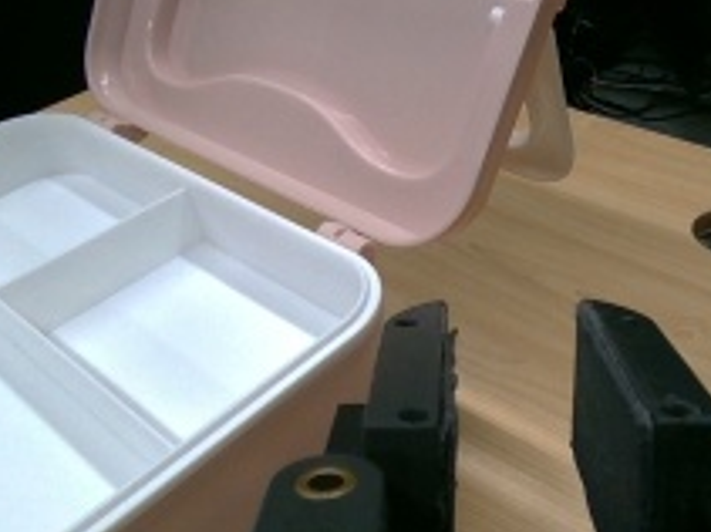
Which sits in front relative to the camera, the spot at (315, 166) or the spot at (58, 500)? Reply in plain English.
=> The spot at (58, 500), it seems.
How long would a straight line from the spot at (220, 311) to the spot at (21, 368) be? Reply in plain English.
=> approx 2.4 inches
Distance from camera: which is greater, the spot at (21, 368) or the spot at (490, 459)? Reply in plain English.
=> The spot at (490, 459), it's more distant.
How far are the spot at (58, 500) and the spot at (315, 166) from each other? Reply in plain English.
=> That's roughly 5.6 inches.
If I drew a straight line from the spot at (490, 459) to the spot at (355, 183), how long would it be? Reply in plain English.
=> Around 5.4 inches, point to point.
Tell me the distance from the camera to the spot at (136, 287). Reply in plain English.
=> Close to 10.7 inches.
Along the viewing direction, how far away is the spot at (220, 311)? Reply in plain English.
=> Approximately 10.0 inches.
